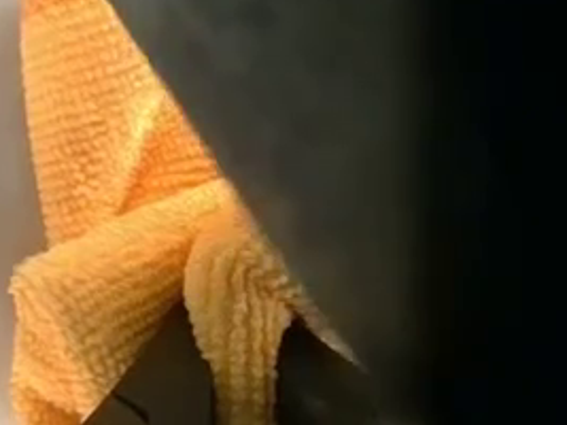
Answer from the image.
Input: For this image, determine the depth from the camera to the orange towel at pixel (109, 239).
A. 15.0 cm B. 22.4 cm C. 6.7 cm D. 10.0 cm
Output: D
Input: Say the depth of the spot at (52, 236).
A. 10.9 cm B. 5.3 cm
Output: A
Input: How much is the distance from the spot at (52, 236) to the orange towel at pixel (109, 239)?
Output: 1.5 cm.
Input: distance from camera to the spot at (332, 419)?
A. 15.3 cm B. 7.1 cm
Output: B
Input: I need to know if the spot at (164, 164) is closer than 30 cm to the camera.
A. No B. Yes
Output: B
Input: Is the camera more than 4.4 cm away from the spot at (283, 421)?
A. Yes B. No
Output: A
